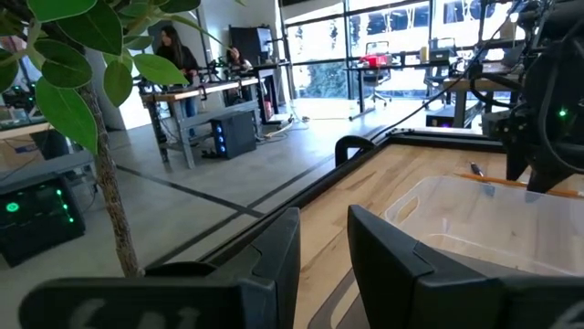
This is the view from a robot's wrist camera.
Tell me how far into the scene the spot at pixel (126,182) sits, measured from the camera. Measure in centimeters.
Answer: Approximately 320.4 cm
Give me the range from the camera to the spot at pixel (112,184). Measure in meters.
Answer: Approximately 0.169 m
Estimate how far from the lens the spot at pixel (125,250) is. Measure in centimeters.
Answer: Approximately 17.8 cm
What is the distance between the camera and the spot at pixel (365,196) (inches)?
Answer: Approximately 21.1 in
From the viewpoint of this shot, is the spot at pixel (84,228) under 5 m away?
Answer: Yes
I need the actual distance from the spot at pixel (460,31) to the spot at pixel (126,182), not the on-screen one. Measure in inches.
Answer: Approximately 172.2 in
